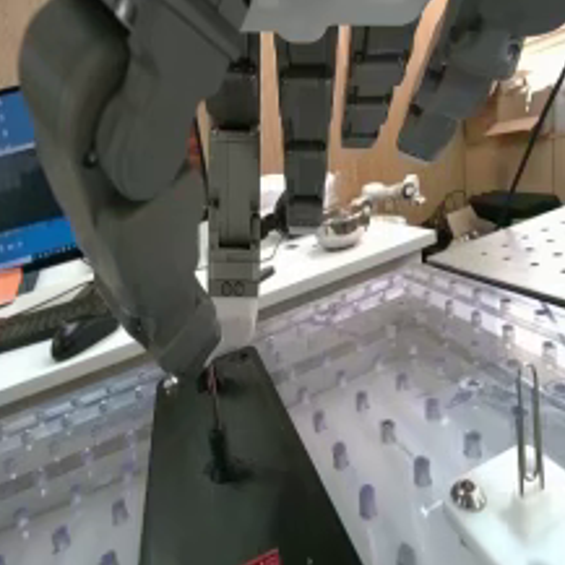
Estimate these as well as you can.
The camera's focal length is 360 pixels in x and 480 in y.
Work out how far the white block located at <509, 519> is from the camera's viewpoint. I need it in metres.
0.106 m
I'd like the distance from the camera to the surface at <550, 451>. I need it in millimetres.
134 mm
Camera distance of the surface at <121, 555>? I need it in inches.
5.5 in
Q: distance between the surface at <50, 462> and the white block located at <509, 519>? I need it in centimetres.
22.8 cm
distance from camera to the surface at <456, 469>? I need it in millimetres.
138 mm
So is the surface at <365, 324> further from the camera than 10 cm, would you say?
Yes
